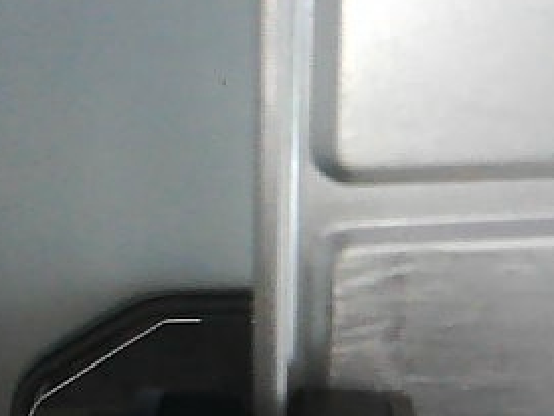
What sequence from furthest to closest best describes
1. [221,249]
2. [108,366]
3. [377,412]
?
[221,249] > [108,366] > [377,412]

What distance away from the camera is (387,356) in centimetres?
12.8

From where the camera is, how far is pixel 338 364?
0.417ft

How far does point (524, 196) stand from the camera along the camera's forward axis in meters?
0.126

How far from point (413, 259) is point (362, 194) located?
11 millimetres

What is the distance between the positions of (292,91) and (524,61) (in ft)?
0.093

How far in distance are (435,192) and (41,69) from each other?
2.757ft

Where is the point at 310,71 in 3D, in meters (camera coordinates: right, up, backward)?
(0.004, 0.016, -0.116)

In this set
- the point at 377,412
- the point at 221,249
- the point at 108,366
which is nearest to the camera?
the point at 377,412

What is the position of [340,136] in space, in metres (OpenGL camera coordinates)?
(0.008, 0.009, -0.119)

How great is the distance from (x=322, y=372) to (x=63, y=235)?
839 millimetres

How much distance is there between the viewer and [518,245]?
0.418ft

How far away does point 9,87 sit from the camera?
91.8 cm

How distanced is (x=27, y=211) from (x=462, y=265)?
846 mm

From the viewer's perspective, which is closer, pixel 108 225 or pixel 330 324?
pixel 330 324

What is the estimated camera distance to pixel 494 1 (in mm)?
119

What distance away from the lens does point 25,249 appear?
3.011 ft

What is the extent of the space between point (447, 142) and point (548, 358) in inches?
1.34

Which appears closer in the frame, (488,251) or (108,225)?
(488,251)

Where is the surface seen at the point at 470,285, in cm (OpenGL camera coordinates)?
(2.5, -1.0, -12.8)

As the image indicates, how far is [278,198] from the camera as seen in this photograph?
11.7cm

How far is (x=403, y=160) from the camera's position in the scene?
121mm
